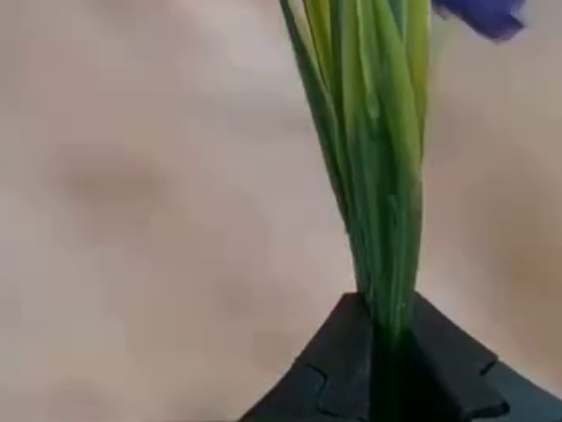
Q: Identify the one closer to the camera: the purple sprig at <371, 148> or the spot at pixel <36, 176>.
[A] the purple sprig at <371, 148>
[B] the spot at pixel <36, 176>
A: [A]
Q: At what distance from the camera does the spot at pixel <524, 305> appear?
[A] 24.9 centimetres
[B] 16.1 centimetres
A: [B]
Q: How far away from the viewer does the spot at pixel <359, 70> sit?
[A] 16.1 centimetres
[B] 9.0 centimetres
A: [B]
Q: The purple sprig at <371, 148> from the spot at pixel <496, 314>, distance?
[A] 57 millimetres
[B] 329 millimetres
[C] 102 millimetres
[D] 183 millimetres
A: [C]
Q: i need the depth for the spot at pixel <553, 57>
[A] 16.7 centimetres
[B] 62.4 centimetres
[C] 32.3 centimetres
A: [A]
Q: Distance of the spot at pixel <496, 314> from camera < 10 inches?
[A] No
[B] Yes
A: [B]
